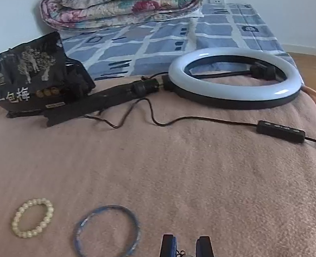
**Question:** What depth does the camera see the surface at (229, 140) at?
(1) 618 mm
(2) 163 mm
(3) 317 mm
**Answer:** (3)

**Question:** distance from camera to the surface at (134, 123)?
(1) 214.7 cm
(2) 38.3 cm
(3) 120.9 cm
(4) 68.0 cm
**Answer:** (2)

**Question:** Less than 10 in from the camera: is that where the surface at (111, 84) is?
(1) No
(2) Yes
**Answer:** (1)

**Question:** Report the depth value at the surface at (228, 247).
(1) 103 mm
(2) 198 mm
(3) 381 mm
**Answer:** (2)

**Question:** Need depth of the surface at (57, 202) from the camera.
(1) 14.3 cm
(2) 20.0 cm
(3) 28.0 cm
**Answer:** (3)

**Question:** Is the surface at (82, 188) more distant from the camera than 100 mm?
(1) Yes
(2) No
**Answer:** (1)

